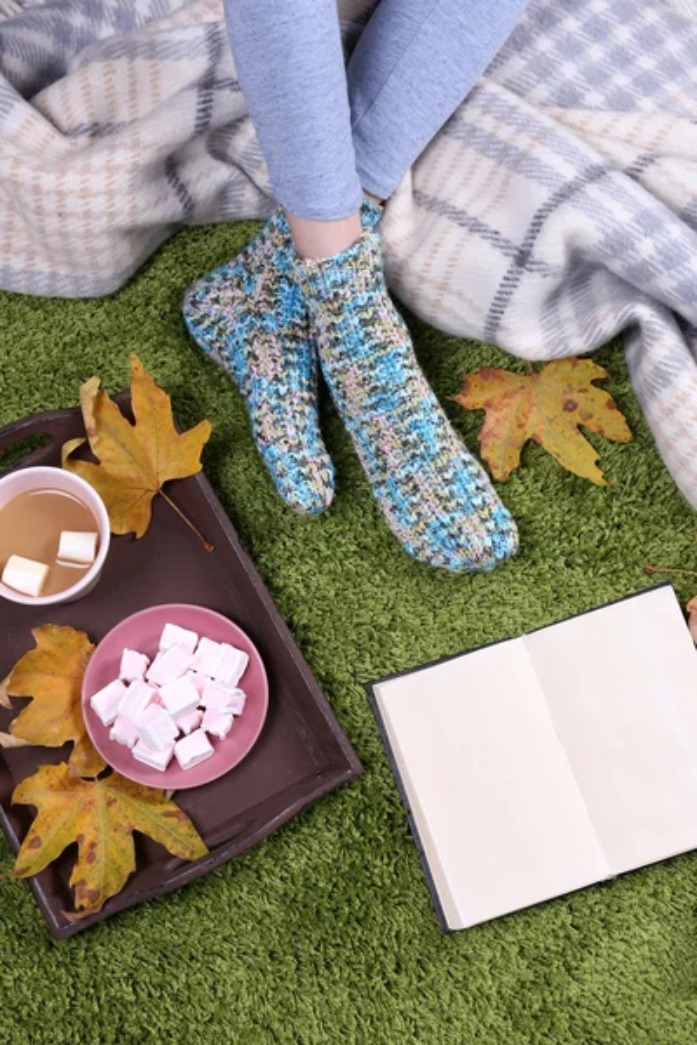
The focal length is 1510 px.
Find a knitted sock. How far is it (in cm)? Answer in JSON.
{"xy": [401, 417], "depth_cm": 108.0}
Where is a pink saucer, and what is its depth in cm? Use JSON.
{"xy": [147, 643], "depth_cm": 107.3}
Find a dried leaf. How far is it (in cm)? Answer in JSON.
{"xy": [98, 829], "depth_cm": 104.0}
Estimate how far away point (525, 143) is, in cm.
108.9
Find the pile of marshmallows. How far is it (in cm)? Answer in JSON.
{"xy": [173, 699], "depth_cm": 103.8}
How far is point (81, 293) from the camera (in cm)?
114.3
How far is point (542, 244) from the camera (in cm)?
107.9
